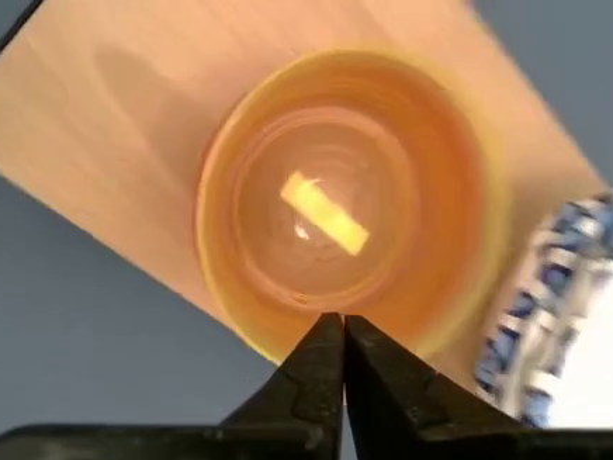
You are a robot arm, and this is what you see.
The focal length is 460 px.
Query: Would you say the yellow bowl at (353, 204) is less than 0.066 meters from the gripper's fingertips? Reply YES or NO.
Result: NO
